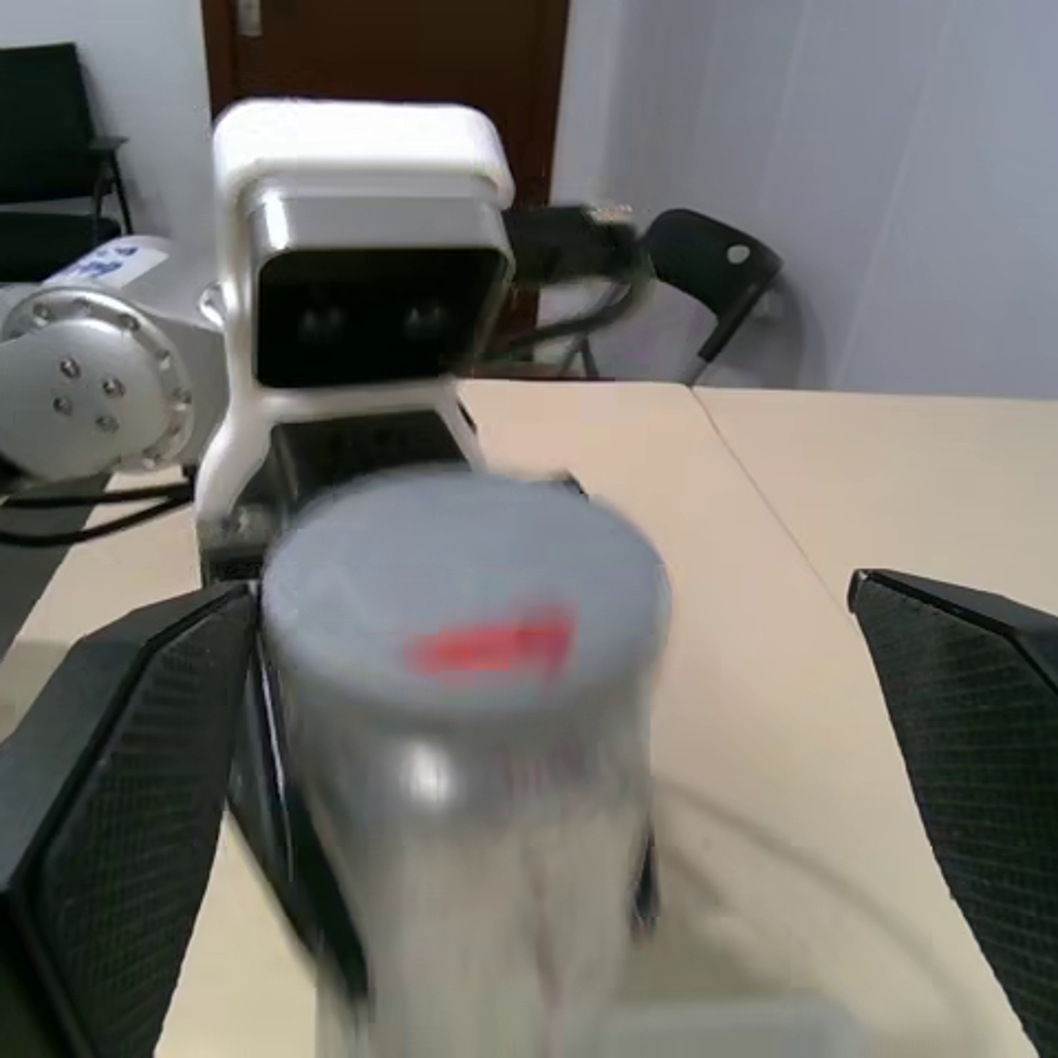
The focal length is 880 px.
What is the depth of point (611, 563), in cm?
10.0
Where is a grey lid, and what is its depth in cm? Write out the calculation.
Position in the image: (433, 594)
Edges: (265, 595), (666, 595)
Size in pixels = 666 - 265 = 401 px
Real size ~ 4.5 cm
Distance from the camera = focal length * real size / size in pixels = 880 * 4.5 / 401 = 9.9 cm
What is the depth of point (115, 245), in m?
0.249
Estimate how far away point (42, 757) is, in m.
0.063
